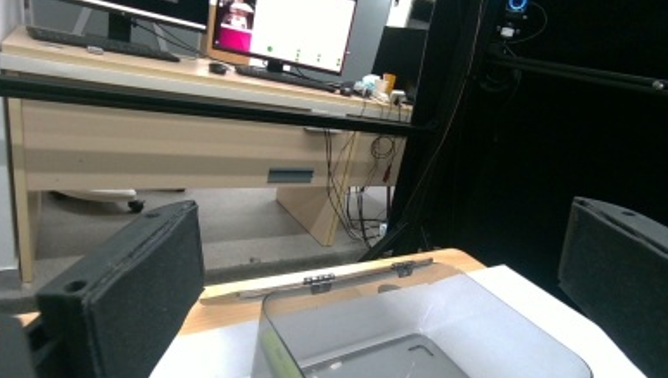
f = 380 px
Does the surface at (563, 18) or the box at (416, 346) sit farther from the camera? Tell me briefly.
That's the surface at (563, 18).
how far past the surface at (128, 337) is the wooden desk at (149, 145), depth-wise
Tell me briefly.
by 1.23 m
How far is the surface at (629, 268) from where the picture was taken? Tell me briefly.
The depth is 0.07 m.
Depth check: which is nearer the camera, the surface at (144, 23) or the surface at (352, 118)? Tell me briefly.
The surface at (352, 118), I think.
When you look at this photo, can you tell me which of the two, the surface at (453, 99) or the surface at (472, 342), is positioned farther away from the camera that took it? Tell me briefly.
The surface at (453, 99) is further away.
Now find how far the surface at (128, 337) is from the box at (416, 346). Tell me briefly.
That's roughly 0.41 m.
